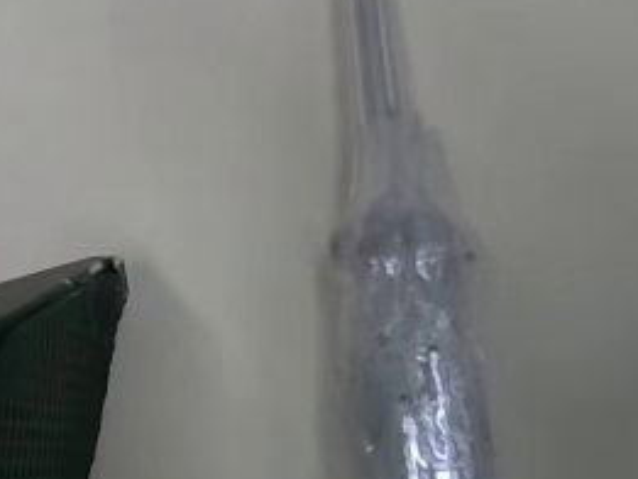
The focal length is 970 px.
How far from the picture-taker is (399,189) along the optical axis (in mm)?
107

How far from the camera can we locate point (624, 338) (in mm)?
100

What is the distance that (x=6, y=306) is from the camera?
79mm

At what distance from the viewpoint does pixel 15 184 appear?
0.365 ft

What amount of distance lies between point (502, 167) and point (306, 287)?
0.026m

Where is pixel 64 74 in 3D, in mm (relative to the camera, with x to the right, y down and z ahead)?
(-31, -20, 117)

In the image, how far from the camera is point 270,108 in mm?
113

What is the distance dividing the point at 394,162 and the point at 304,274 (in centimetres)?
1.7

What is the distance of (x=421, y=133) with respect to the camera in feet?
0.361

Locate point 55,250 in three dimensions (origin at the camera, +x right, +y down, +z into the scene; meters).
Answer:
(-0.029, 0.001, 0.108)

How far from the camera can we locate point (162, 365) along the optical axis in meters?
0.102

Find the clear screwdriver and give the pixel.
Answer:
[416,426]

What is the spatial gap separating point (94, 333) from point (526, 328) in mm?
44

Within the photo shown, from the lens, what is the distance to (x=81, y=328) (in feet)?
0.299
